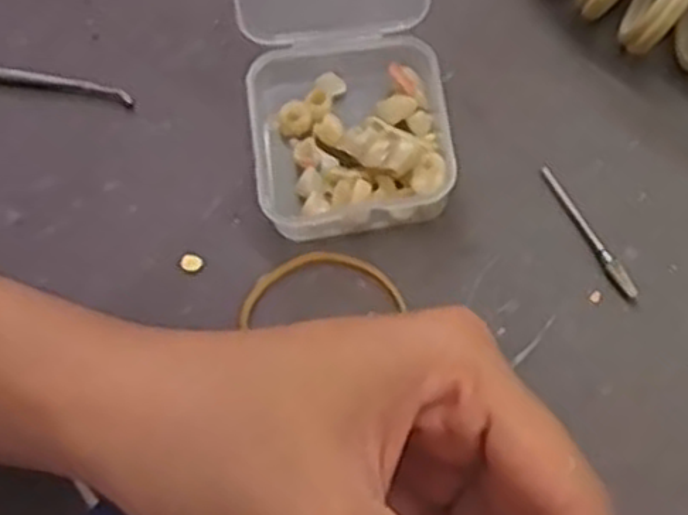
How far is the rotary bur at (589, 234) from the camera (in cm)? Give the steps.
Endpoints: (544, 165), (636, 303)
Actual span ~ 4.8 cm
Span in the image = sqrt((636 - 544)**2 + (303 - 165)**2) = 166 px
Focal length ~ 930 px
Distance from the camera = focal length * actual span / span in the image = 930 * 4.8 / 166 = 26.9 cm
